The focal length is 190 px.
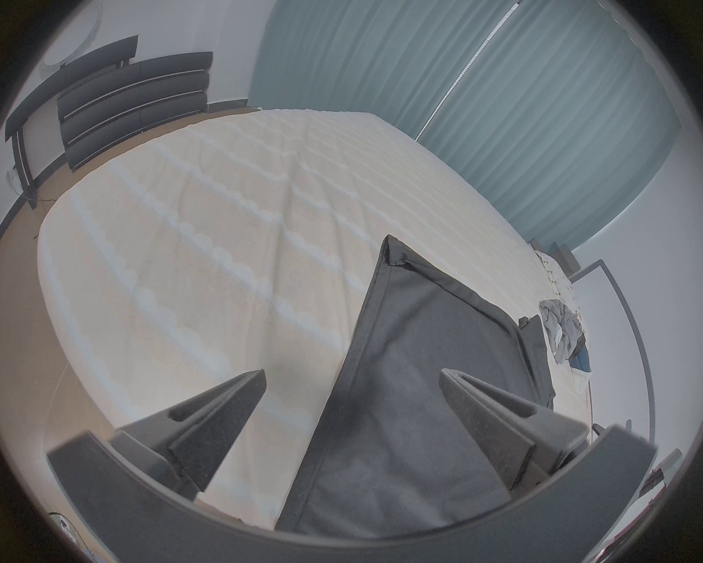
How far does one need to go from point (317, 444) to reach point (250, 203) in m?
0.261

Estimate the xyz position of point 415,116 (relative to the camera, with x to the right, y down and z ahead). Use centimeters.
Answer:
(46.1, -117.6, 104.5)

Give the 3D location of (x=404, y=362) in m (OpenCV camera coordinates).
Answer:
(0.057, 0.086, 0.187)

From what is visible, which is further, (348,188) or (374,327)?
(348,188)

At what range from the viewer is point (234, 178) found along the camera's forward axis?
21.8cm

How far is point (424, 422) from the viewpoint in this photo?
161mm

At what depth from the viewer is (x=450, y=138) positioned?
3.477 feet

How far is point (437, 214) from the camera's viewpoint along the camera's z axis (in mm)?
427

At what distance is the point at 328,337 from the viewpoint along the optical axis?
0.172m

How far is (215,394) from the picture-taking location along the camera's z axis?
0.194ft

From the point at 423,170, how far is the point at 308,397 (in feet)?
2.434

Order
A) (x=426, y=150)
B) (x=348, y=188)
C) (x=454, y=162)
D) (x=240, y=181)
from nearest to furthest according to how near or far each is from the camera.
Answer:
(x=240, y=181)
(x=348, y=188)
(x=426, y=150)
(x=454, y=162)

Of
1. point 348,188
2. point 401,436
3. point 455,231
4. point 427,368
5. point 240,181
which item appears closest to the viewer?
point 401,436

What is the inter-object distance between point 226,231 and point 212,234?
0.60 inches

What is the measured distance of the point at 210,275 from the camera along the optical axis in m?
0.150

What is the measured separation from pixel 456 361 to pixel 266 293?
0.241m

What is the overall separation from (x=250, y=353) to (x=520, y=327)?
529mm

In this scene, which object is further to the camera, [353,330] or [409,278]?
[409,278]

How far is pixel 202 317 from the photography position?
13.2 centimetres

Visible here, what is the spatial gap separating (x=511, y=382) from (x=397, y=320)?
0.272 metres

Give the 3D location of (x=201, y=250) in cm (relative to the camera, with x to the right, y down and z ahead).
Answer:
(-14.6, -3.0, 15.6)

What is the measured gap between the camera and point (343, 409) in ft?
0.463
